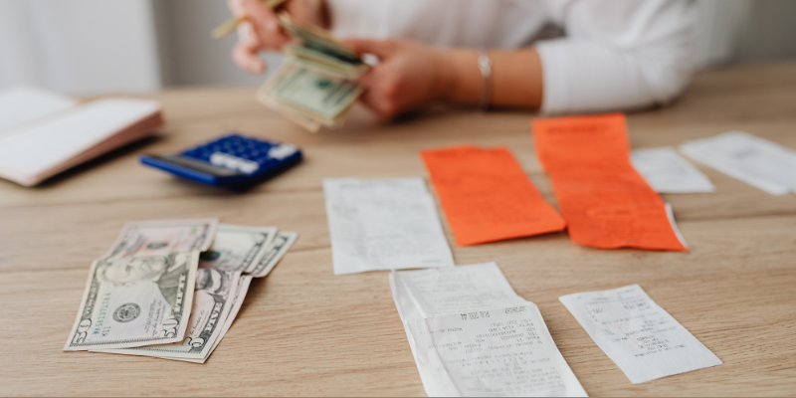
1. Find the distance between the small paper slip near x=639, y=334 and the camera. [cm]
The camera is 37.1 cm from the small paper slip near x=639, y=334.
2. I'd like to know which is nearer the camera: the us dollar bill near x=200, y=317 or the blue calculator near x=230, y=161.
The us dollar bill is closer.
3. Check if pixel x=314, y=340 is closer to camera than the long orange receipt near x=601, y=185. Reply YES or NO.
YES
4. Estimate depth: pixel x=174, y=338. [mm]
Depth: 356 mm.
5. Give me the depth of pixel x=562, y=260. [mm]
Pixel x=562, y=260 sits about 442 mm away.
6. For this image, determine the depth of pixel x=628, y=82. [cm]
I'd say 72.5 cm.
